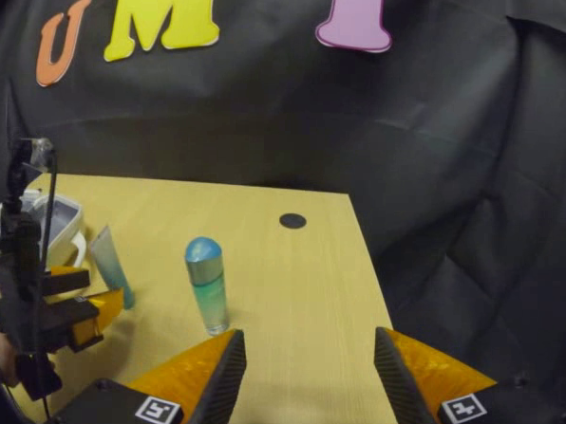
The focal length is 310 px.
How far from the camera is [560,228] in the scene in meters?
0.565

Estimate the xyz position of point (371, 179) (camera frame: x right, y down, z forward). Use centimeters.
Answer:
(22.9, -9.8, 78.4)

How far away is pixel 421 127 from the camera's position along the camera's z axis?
2.320 ft

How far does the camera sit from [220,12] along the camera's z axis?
1.825 feet

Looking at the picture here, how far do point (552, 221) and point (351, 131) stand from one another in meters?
0.600

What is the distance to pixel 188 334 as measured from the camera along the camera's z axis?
385 mm

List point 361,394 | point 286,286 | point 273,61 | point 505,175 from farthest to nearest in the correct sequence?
1. point 505,175
2. point 273,61
3. point 286,286
4. point 361,394

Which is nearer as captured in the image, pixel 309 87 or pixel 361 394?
pixel 361 394

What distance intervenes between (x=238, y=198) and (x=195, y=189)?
0.419 ft

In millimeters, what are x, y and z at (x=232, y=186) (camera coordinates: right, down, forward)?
(-131, -77, 798)

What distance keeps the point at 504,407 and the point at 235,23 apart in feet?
2.496

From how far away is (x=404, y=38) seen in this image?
1.917ft

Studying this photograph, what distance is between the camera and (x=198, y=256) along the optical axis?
0.303 meters

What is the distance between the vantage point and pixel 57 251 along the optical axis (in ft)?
1.437

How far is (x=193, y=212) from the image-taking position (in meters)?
0.675

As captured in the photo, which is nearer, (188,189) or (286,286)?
(286,286)

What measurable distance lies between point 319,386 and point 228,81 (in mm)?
678

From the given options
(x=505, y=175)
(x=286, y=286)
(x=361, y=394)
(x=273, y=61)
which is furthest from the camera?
(x=505, y=175)

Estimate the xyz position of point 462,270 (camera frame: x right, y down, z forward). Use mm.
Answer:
(603, 217, 913)

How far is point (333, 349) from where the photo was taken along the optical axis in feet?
1.233

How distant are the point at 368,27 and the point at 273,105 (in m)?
0.302

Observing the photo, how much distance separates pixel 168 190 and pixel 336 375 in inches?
24.92

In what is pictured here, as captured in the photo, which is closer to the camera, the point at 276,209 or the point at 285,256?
the point at 285,256
